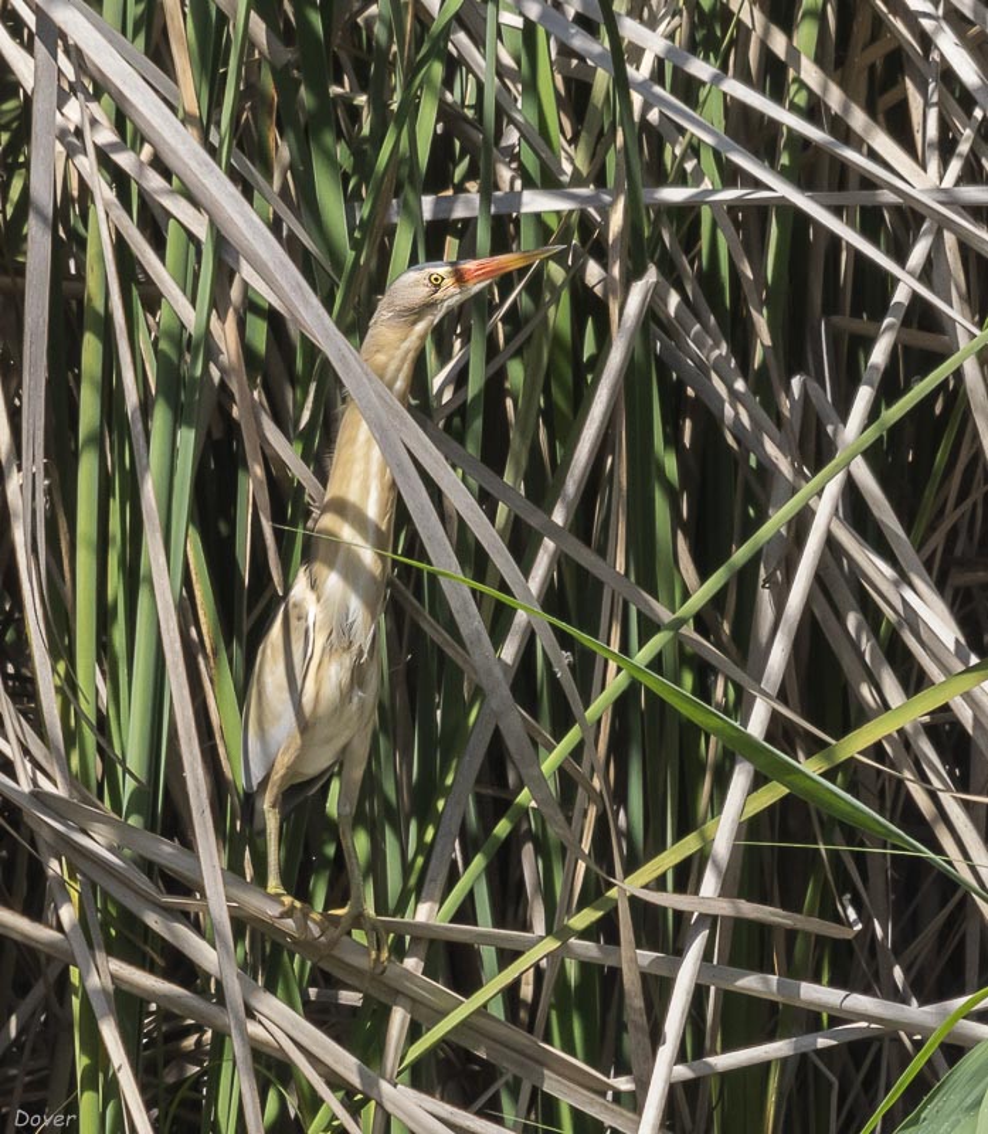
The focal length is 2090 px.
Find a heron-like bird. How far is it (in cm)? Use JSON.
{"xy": [345, 598], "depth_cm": 87.9}
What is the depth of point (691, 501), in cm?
94.4
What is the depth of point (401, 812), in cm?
87.3
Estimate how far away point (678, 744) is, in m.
0.892
